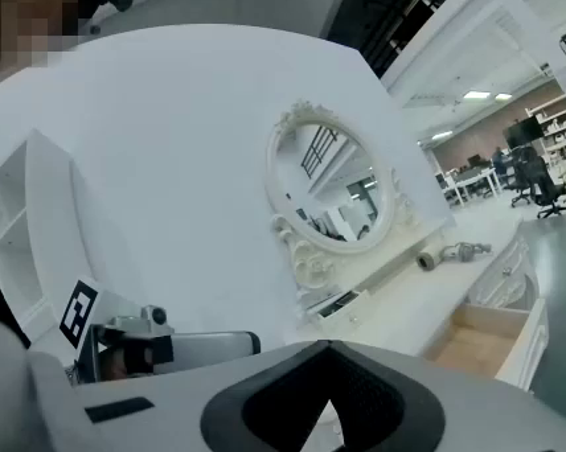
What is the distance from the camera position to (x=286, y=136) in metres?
0.83

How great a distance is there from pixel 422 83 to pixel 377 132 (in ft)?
9.76

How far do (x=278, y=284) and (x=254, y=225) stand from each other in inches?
9.26

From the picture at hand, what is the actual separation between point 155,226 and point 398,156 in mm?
1122

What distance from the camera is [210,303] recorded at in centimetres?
68.9

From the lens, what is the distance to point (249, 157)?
78.9cm

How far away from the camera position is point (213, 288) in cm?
69.9

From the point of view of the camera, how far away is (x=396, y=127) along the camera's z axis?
0.93 metres

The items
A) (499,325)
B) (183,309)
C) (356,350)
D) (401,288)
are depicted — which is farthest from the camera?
(183,309)

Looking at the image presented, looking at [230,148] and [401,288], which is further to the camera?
[230,148]

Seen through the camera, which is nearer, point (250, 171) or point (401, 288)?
point (401, 288)

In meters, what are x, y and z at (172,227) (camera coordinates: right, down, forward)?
(-0.404, 0.003, 0.721)

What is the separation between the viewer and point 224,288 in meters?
0.70

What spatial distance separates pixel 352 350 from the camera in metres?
0.09

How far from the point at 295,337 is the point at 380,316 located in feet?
1.05

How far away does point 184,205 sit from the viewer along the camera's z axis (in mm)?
738

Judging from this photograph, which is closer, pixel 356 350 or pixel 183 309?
pixel 356 350

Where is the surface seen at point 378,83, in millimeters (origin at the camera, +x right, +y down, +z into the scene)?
(526, -884, 984)

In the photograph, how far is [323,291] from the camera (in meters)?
0.68

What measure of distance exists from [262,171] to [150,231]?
1.557 ft

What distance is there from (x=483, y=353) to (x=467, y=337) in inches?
3.05

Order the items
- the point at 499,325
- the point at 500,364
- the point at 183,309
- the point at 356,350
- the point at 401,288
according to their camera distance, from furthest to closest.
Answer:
the point at 183,309, the point at 401,288, the point at 499,325, the point at 500,364, the point at 356,350

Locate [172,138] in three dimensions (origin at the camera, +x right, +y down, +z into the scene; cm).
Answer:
(-45.5, -35.1, 77.1)
